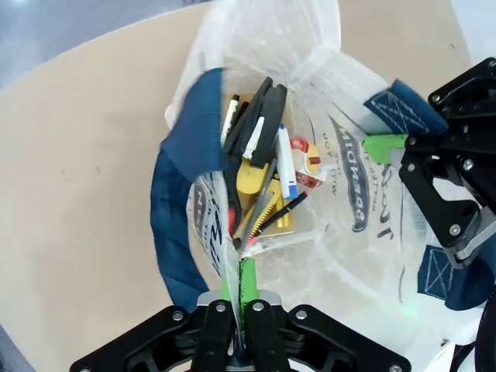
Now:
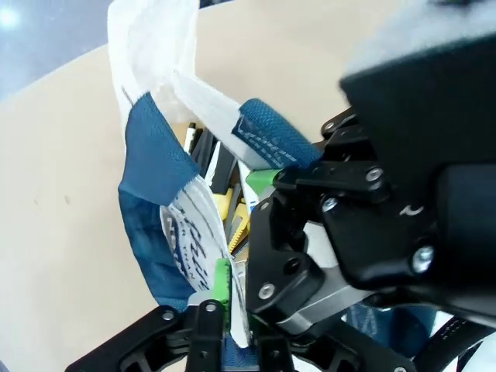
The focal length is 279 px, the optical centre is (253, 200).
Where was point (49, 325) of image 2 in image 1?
[62, 300]
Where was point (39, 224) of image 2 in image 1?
[62, 193]
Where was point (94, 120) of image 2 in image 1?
[131, 90]
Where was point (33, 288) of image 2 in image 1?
[49, 261]
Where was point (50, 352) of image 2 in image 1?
[61, 328]
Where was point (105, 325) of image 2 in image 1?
[124, 300]
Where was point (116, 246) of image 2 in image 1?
[144, 219]
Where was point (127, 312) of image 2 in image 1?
[148, 288]
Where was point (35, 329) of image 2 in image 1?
[46, 304]
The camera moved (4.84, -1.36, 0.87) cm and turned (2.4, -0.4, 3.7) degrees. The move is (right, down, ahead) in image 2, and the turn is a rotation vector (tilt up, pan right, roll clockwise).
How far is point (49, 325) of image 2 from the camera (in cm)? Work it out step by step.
In image 1: (62, 300)
Lens distortion: too large to triangulate
Estimated depth ≈ 36.3 cm
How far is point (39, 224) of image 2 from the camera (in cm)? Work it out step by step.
In image 1: (62, 193)
Lens distortion: too large to triangulate
Estimated depth ≈ 34.4 cm
